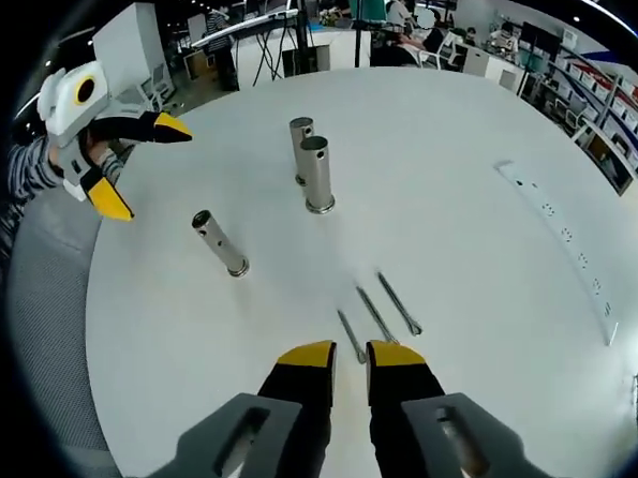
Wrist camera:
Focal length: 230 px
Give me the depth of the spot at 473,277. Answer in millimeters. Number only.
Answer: 149
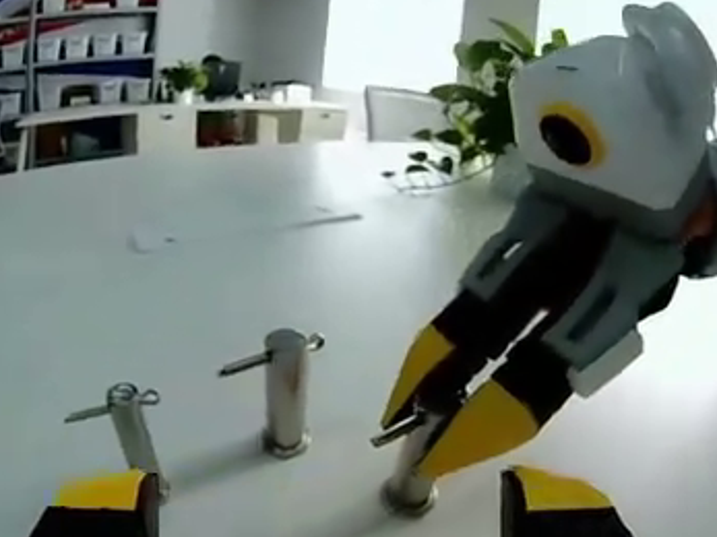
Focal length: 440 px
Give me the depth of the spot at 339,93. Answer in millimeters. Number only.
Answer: 4033
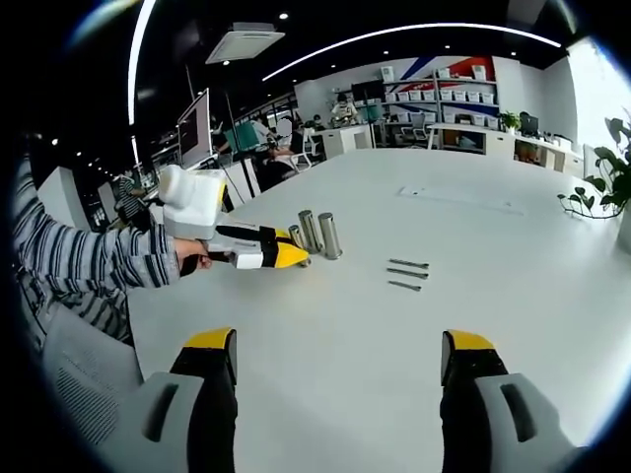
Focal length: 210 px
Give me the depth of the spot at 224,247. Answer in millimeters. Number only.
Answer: 203
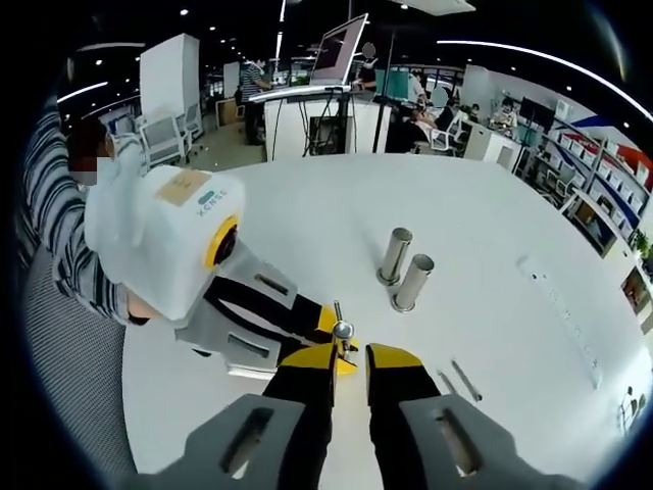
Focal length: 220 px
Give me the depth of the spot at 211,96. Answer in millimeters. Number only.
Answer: 3212
